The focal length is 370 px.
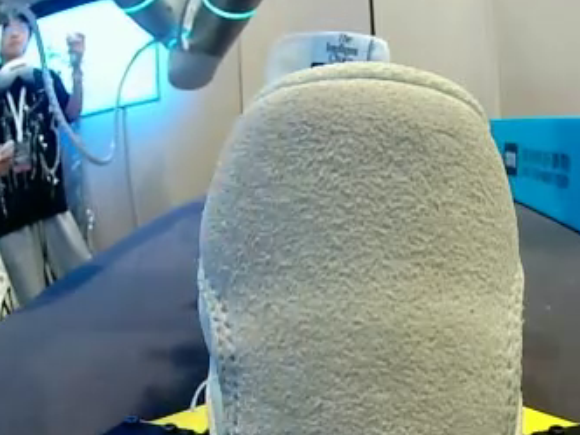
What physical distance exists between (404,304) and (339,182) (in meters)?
0.025

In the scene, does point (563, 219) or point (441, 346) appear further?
point (563, 219)

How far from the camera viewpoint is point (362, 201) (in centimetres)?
6.6

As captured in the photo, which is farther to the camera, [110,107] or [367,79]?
[110,107]

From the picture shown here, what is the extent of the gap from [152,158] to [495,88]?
1787 millimetres

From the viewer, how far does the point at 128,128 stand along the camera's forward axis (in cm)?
183.7

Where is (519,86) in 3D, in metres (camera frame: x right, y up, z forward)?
(1.087, 0.700, 1.486)

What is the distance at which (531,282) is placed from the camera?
0.239 m

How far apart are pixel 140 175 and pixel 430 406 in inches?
80.29

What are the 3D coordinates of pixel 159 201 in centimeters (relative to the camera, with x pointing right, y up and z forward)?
(-71.4, 10.0, 192.6)

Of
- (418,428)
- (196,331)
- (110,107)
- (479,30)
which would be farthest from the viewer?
(110,107)

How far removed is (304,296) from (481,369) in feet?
0.119

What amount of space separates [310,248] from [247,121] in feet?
0.103

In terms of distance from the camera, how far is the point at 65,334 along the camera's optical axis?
0.249 metres

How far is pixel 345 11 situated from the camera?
4.961ft

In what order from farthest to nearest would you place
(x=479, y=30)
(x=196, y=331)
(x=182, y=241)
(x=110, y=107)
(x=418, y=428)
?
(x=110, y=107) → (x=479, y=30) → (x=182, y=241) → (x=196, y=331) → (x=418, y=428)

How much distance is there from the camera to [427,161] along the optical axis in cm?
6.5

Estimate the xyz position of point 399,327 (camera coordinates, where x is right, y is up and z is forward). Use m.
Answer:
(0.019, -0.019, 0.060)

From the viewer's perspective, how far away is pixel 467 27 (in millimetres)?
1475

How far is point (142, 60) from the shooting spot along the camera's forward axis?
174.3 cm

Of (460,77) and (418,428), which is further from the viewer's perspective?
(460,77)

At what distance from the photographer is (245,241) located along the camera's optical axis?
0.070 metres
